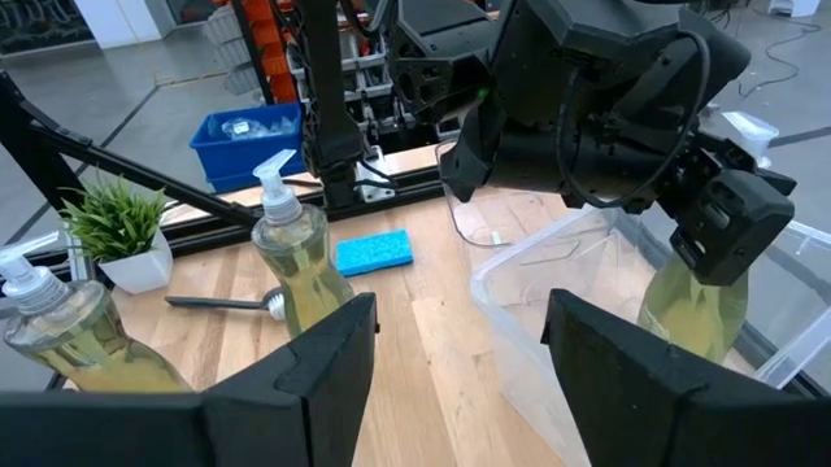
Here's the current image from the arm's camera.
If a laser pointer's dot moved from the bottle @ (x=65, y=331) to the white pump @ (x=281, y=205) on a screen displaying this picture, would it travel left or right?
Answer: right
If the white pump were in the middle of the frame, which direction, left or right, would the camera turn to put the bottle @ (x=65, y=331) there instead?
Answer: left
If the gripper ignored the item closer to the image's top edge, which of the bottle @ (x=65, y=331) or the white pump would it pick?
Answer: the bottle
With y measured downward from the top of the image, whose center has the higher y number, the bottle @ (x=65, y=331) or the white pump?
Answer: the bottle
